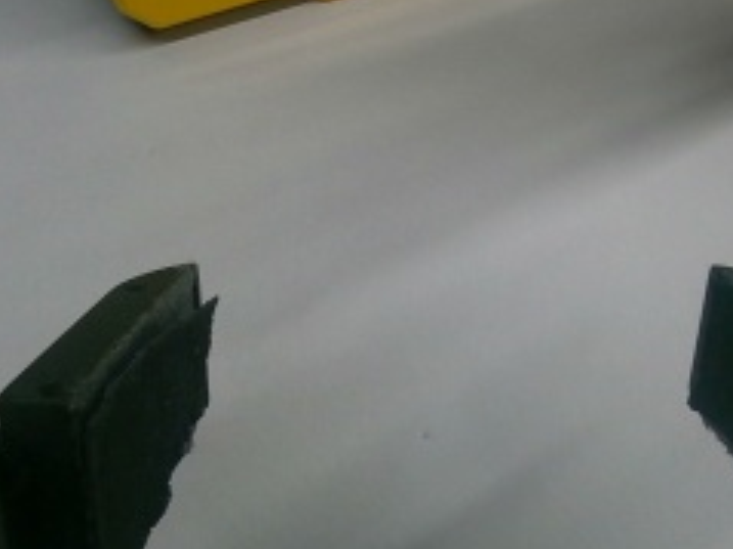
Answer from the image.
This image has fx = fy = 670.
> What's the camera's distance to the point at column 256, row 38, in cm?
Roughly 25.5 cm from the viewpoint.
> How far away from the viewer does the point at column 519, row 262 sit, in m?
The camera is 0.199 m from the point at column 519, row 262.
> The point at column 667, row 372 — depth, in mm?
I'd estimate 179 mm.
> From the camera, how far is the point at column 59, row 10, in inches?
I'd estimate 10.3 in.
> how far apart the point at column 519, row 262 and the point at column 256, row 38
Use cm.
Somewhere around 13.6 cm.
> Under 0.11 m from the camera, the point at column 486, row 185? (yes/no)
no
